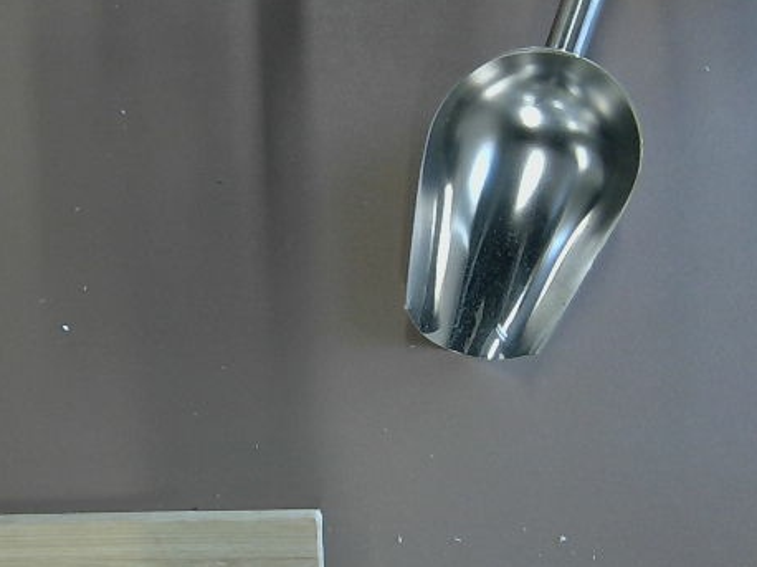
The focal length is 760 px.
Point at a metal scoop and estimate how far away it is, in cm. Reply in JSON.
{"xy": [533, 151], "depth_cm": 36.1}
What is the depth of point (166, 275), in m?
0.402
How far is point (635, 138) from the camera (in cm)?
34.2
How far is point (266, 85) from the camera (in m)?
0.402
